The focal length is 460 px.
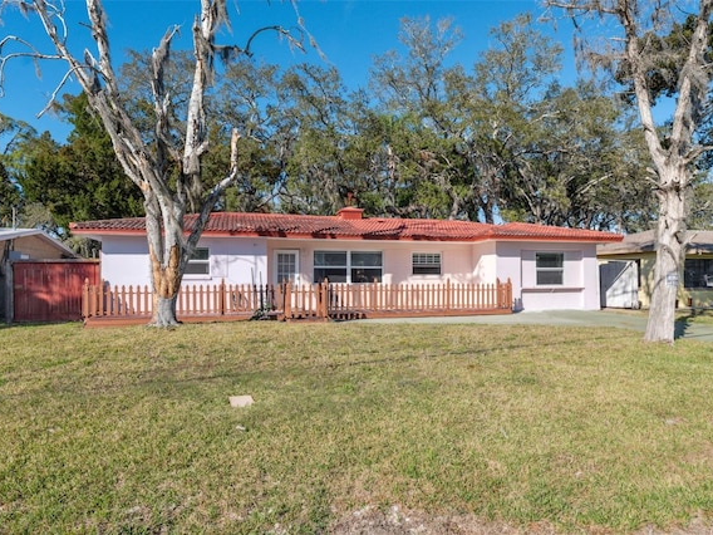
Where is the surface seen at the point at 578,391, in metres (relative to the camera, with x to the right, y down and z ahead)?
(2.69, 1.50, 5.58)

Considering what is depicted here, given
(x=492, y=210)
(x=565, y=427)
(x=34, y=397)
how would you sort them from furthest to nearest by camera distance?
(x=492, y=210) > (x=34, y=397) > (x=565, y=427)

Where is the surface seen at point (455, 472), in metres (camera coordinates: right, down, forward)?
(0.75, 1.55, 3.49)

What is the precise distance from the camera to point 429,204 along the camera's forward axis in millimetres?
24781

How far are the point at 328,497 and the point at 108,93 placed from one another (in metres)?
11.1

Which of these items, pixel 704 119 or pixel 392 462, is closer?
pixel 392 462

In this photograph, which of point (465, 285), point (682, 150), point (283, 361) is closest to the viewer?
point (283, 361)

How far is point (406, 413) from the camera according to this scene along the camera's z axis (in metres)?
4.77

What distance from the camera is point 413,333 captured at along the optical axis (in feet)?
33.3

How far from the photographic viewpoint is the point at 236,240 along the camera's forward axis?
1385 centimetres

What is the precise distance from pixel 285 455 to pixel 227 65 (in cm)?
1169

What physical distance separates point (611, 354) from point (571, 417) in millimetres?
3789

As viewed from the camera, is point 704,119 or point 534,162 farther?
point 534,162

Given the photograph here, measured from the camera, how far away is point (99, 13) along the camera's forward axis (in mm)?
10709

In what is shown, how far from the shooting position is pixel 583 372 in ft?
21.4

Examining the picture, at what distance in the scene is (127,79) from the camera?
1089 inches

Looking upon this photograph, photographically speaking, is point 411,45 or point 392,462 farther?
point 411,45

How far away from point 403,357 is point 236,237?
26.0 ft

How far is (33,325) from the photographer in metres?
11.8

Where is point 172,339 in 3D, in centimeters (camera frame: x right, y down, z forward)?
(-362, 142, 919)

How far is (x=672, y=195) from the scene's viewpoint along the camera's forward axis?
8.95m

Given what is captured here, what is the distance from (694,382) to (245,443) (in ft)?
18.9

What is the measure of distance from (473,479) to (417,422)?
1.14 meters
